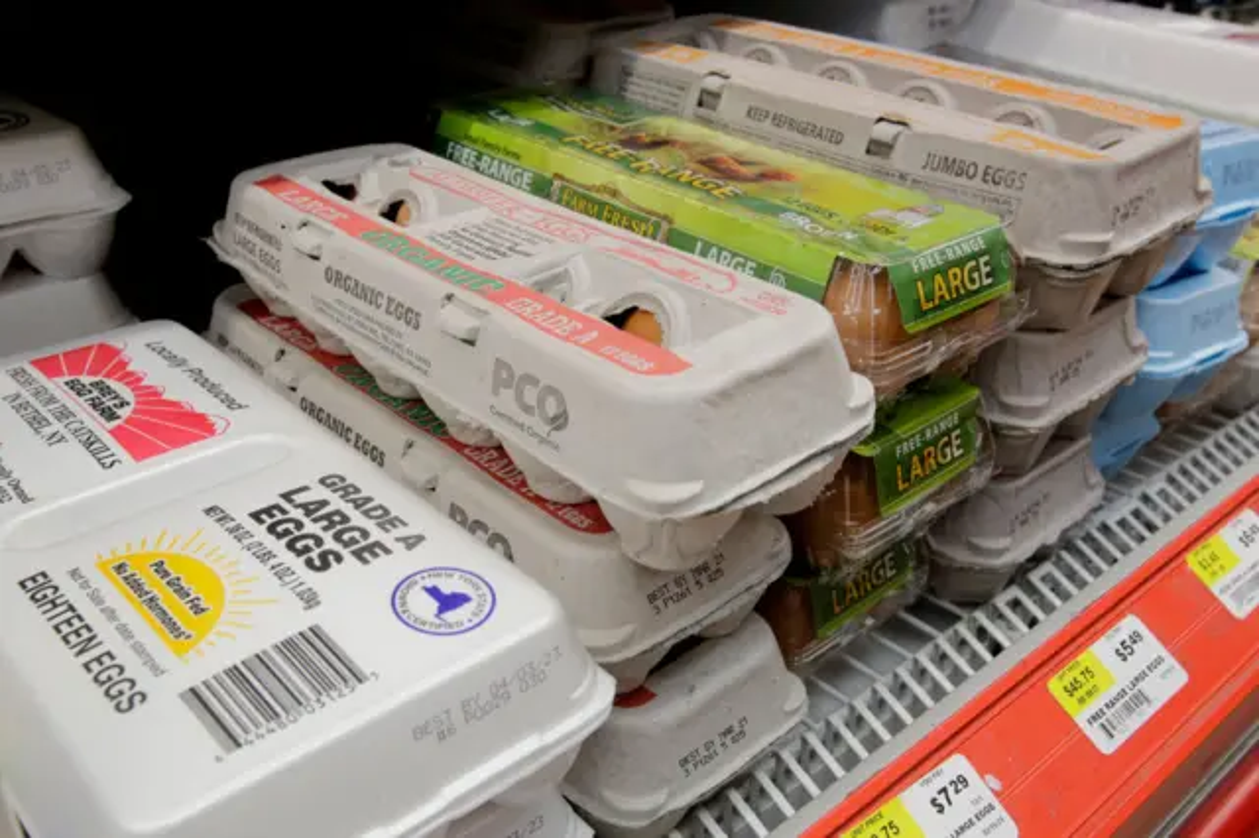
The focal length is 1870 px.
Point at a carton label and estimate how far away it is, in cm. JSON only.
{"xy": [480, 286], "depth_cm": 74.5}
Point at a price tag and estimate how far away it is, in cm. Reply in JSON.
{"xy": [1118, 683], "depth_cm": 87.6}
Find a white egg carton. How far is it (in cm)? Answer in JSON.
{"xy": [551, 341], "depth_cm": 70.6}
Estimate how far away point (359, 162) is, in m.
0.882
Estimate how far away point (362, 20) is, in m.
1.083
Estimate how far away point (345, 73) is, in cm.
108.9
